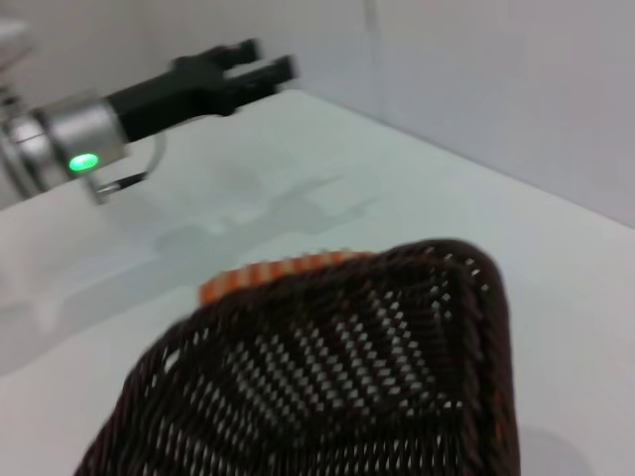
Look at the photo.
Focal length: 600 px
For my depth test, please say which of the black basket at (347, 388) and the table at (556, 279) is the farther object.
table
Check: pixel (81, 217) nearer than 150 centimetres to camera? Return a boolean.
True
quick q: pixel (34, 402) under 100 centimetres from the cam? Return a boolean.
True
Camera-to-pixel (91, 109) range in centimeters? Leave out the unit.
40.9
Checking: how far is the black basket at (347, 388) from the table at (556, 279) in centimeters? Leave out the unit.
19.2
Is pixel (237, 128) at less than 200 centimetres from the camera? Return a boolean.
True
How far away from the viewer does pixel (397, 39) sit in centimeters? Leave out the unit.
64.5
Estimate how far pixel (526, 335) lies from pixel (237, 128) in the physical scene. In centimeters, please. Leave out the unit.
52.6
